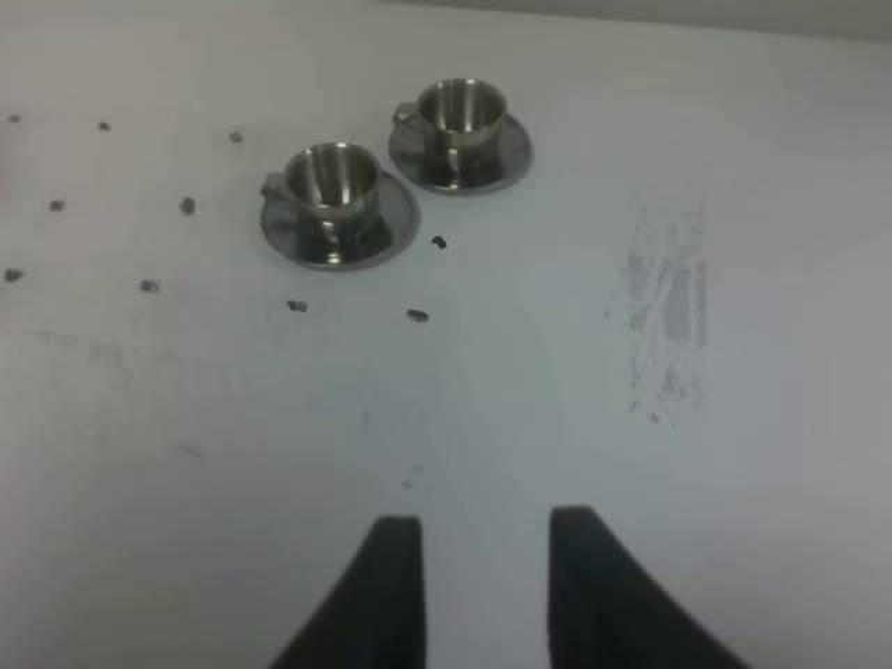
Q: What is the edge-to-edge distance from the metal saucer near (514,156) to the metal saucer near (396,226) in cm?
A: 1.4
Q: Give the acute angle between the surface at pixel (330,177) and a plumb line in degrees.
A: 39
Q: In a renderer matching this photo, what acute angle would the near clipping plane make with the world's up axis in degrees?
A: 49
